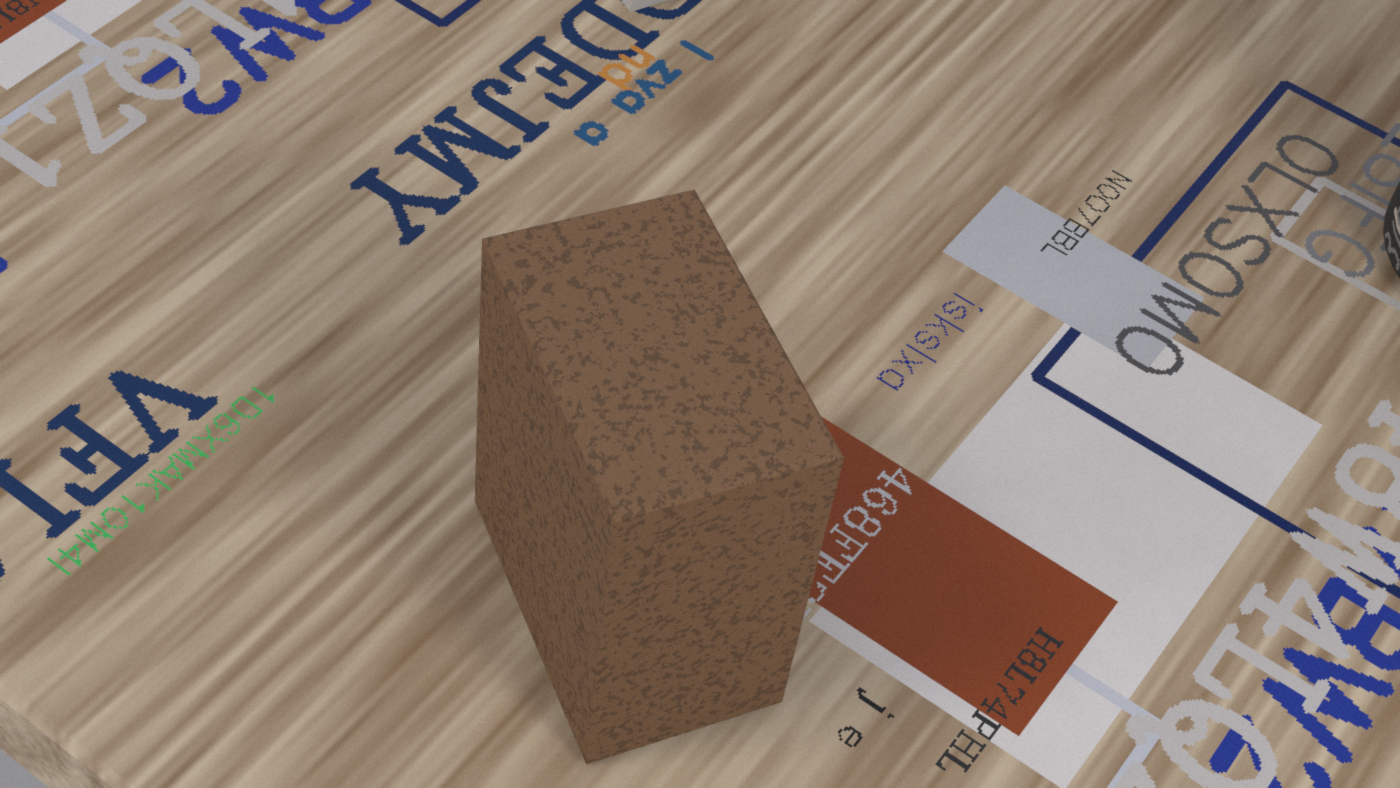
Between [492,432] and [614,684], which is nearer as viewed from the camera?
[614,684]

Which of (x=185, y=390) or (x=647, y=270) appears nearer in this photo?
(x=647, y=270)

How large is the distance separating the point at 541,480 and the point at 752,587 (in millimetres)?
43

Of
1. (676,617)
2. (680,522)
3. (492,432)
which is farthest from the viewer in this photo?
(492,432)

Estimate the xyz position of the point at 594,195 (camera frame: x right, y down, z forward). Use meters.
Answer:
(-0.025, -0.047, 0.499)

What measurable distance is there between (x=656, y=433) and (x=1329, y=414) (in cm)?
19.7

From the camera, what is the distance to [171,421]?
44.5 cm

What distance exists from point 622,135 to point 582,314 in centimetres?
15.4

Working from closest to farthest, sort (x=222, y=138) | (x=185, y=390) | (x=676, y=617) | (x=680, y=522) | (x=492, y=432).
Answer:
1. (x=680, y=522)
2. (x=676, y=617)
3. (x=492, y=432)
4. (x=185, y=390)
5. (x=222, y=138)

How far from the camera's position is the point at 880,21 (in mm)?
549

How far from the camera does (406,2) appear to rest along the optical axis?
53.5cm

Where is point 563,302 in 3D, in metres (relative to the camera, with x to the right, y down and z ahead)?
(-0.024, -0.016, 0.368)

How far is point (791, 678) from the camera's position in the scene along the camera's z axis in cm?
42.1

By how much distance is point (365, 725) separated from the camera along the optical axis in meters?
0.405

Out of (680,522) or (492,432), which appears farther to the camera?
(492,432)

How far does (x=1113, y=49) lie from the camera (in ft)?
1.807

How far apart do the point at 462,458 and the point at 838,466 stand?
11.7 cm

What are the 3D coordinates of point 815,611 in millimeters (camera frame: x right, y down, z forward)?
(24, 45, 431)

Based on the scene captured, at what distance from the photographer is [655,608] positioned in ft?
1.206

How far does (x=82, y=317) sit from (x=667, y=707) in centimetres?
16.2

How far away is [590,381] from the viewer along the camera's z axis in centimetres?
35.8

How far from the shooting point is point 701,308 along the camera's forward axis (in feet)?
1.216

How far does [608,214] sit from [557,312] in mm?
26
